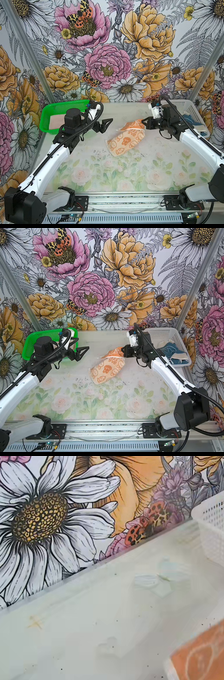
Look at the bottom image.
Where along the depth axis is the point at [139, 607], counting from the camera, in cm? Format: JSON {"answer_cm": 55.7}
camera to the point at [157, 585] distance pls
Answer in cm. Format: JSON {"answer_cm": 59.8}
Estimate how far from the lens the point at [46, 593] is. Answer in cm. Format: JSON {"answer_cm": 63.1}
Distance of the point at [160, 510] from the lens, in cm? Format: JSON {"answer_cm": 73.3}
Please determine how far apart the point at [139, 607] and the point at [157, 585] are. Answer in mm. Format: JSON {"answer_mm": 68}
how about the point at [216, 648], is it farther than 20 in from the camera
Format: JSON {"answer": false}
